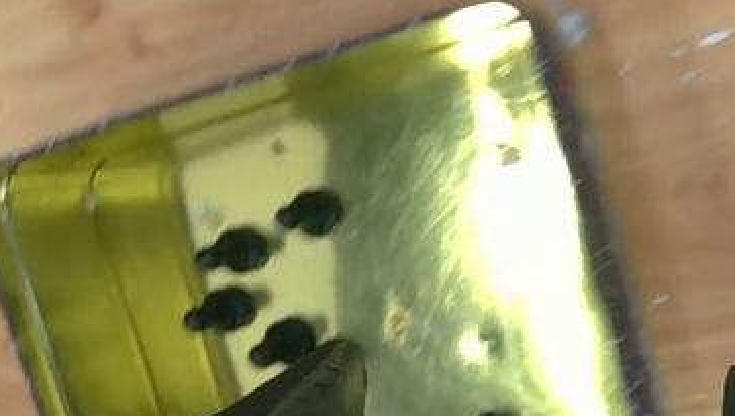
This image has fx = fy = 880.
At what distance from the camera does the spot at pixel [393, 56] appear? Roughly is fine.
~11 in
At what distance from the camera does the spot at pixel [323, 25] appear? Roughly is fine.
~11 in
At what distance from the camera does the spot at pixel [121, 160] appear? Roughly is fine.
~12 in
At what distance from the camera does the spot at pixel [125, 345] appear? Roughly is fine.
~12 in
